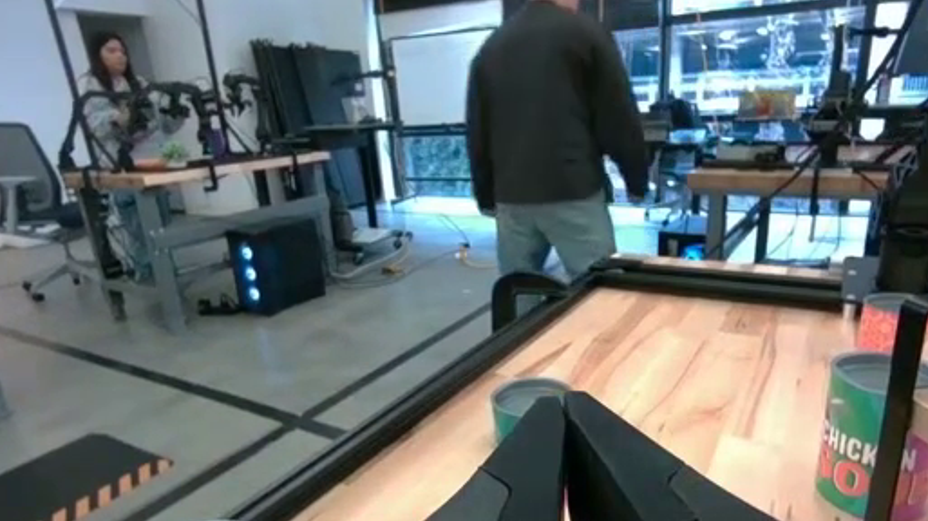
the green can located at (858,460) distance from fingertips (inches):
12.5
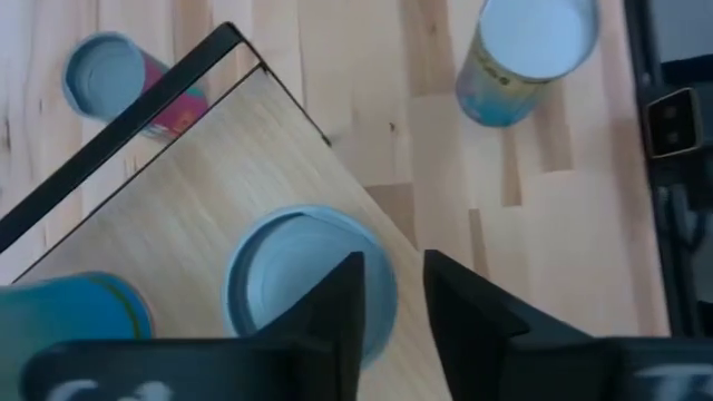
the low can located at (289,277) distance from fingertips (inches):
1.8
